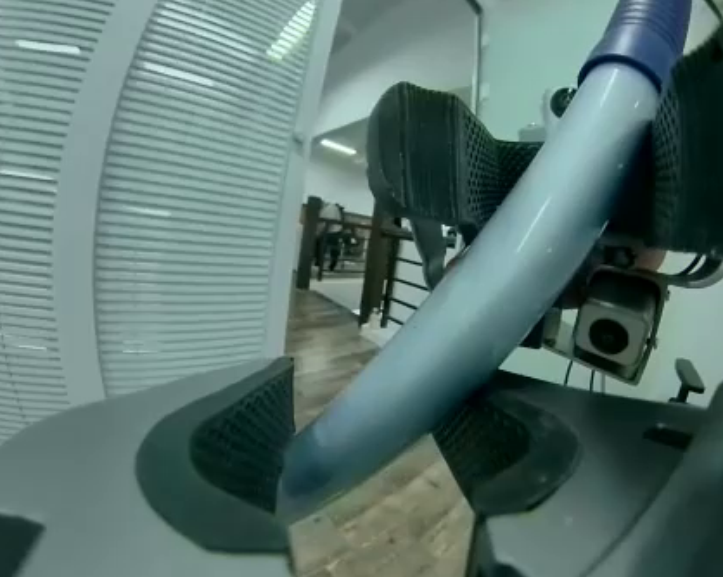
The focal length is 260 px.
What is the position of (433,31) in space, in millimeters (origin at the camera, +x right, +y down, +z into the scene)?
(696, -2330, 1637)

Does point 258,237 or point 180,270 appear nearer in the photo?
point 180,270

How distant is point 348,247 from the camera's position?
4.127 m

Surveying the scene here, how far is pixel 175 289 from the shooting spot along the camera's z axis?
51.4 cm

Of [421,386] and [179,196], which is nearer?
[421,386]

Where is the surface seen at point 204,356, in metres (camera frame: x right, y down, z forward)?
(-0.382, 0.182, 0.600)

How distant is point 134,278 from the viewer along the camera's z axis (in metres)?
0.452

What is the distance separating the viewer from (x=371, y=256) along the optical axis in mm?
2431

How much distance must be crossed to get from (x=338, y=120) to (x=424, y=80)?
1350 millimetres

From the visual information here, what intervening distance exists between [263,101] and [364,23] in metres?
3.272

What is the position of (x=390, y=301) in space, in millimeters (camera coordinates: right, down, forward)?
(262, 122, 2421)

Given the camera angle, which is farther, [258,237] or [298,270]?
[298,270]

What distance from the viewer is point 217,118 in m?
0.447

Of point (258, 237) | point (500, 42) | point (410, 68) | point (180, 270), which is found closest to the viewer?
point (180, 270)

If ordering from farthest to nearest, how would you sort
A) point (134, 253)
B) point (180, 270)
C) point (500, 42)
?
point (500, 42) → point (180, 270) → point (134, 253)

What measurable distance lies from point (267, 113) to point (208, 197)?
0.816 feet

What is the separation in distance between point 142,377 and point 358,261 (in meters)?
3.868

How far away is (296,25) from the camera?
454 millimetres

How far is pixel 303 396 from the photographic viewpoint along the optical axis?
59.79 inches

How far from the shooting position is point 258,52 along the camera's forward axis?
436mm

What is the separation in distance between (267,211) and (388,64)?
8.775ft

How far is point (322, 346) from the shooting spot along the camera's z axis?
2.166m

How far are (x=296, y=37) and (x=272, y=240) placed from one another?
1.816 feet
